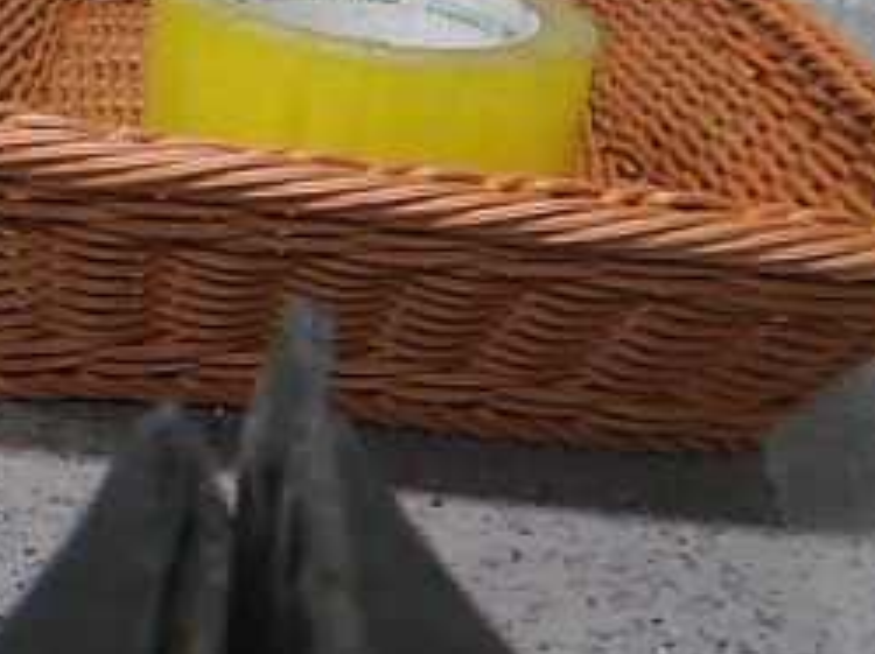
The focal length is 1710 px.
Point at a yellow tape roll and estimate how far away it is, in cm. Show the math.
Pixel: (281, 43)
Edge pixels: (151, 31), (590, 77)
Span in the image = √((590 - 151)² + (77 - 31)²) = 441 px
Actual span ≈ 10.5 cm
Depth = focal length × actual span / span in the image = 1710 × 10.5 / 441 = 40.7 cm
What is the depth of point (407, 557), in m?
0.092
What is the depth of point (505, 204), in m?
0.299
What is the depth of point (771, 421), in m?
0.349
